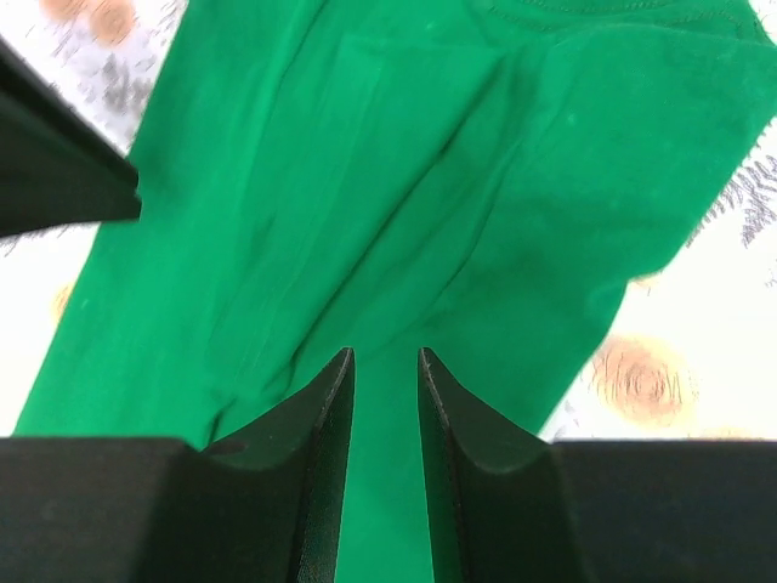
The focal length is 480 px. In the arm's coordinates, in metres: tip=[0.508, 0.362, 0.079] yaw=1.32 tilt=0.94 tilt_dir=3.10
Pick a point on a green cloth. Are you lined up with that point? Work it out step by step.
Green cloth: pixel (386, 179)
Spot straight below the gripper: (420, 348)
Offset right in the picture ≈ -0.014 m
Offset up in the picture ≈ 0.071 m
Picture right, in the arm's axes = (cos(yaw), sin(yaw)) = (cos(1.32), sin(1.32)) = (0.248, 0.969)
Picture up, in the arm's axes = (-sin(yaw), cos(yaw)) = (-0.969, 0.248)
Move = offset right × picture right + offset up × picture up = -0.014 × (0.248, 0.969) + 0.071 × (-0.969, 0.248) = (-0.072, 0.004) m
New position = tip + move = (0.508, 0.362) + (-0.072, 0.004) = (0.436, 0.366) m
Length of the move = √((-0.072)² + 0.004²) = 0.072 m
Lined up (within 0.02 m)? 0.072 ≥ 0.02, so no
